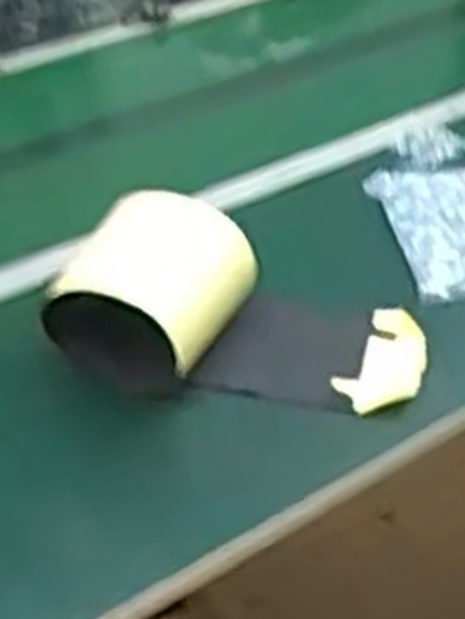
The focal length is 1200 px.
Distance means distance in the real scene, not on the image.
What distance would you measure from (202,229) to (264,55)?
2.960 feet

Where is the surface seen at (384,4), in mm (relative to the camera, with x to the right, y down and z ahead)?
(259, -519, 2048)

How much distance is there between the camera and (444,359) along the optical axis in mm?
1244

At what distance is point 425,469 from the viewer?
2.065 metres

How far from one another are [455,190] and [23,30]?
0.776m

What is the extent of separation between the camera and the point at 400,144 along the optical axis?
4.677 ft

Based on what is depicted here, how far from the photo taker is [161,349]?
1069mm

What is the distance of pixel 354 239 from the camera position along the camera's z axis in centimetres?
153.2

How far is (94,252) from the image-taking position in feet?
3.794

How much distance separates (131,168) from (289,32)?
568 mm

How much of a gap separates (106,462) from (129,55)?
35.40 inches

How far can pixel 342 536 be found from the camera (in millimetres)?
1914

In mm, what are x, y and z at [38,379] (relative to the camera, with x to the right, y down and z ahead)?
(-178, 64, 1101)

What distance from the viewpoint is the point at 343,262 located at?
1572mm

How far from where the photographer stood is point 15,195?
1.506m

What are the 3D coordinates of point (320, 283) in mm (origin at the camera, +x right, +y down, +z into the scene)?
(117, -34, 1584)

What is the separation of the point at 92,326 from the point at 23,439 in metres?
0.121
